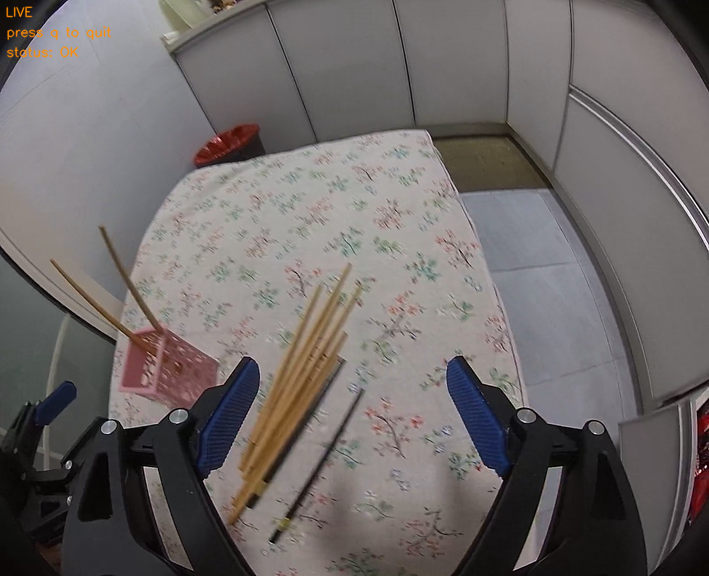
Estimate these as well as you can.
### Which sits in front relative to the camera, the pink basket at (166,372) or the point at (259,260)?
pink basket at (166,372)

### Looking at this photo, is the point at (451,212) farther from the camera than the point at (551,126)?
No

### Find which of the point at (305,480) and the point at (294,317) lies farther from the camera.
point at (294,317)

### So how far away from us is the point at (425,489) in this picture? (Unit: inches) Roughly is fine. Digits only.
7

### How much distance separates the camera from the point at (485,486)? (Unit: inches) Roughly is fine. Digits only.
7

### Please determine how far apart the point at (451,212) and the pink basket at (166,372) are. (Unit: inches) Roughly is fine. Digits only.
16

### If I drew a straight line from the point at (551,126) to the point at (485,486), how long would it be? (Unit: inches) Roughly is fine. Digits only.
37

